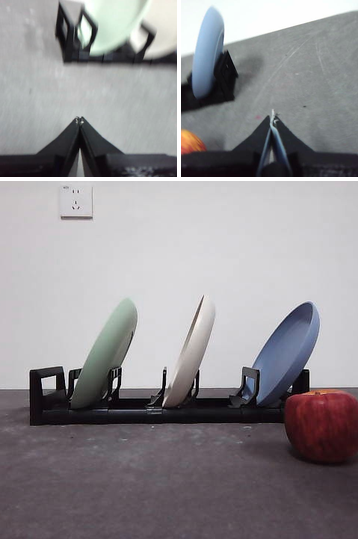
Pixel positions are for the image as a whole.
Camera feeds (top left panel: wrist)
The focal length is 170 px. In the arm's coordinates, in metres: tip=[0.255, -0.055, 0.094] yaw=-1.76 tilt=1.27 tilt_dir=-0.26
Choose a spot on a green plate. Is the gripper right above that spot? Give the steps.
Green plate: at (113, 26)
Spot straight below the gripper: (62, 171)
Offset right in the image ≈ 0.071 m
Offset up in the image ≈ 0.265 m
Image right, in the arm's axes = (cos(yaw), sin(yaw)) = (cos(-1.76), sin(-1.76)) = (-0.188, -0.982)
Image up, in the arm's axes = (-sin(yaw), cos(yaw)) = (0.982, -0.188)
Move = offset right · image right + offset up · image up = 0.071 · (-0.188, -0.982) + 0.265 · (0.982, -0.188) = (0.247, -0.120) m
Goal = tip + move = (0.255, -0.055) + (0.247, -0.120) = (0.502, -0.175) m
Length of the move = √(0.247² + (-0.120)²) = 0.275 m
Lined up (within 0.02 m)? 0.275 ≥ 0.02, so no
